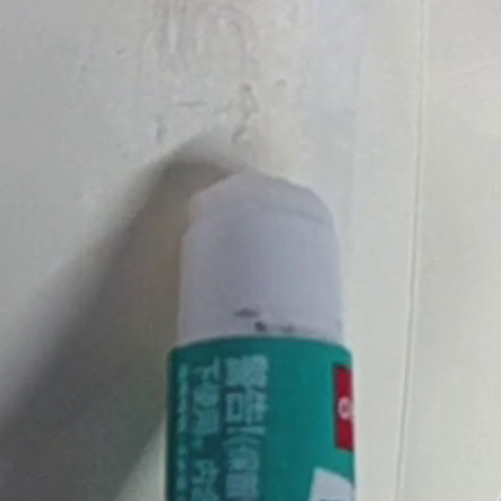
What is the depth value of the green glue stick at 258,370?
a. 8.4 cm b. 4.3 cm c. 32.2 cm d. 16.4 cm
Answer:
a
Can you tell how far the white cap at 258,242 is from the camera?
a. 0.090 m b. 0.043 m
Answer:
a
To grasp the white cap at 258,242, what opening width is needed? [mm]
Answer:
19 mm
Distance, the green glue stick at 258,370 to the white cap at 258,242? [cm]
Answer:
1.5 cm
